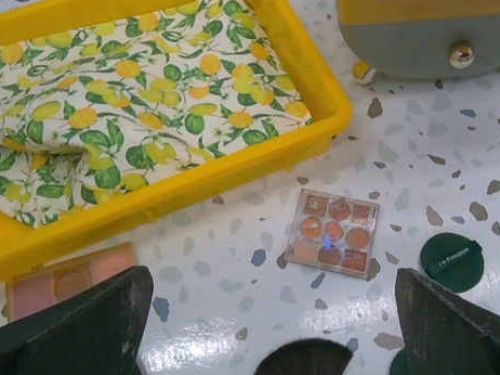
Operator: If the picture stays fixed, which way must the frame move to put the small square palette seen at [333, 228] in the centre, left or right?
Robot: right
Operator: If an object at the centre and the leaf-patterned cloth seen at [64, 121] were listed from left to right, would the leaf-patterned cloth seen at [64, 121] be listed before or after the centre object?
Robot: before
